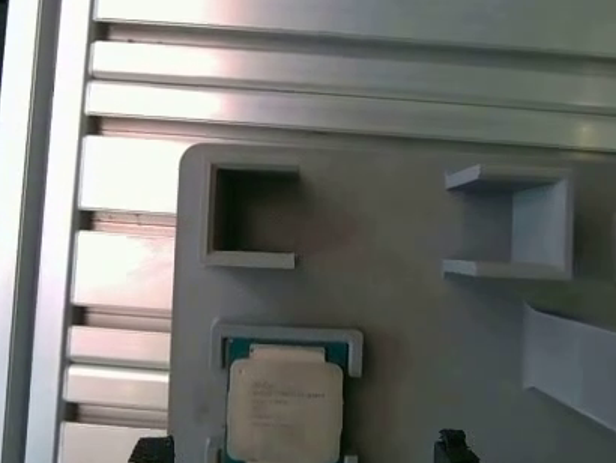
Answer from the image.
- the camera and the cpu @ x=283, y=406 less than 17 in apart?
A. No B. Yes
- B. Yes
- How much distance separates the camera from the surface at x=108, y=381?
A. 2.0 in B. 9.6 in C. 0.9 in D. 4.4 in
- B. 9.6 in
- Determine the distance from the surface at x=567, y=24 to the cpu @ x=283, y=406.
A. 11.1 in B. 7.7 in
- B. 7.7 in
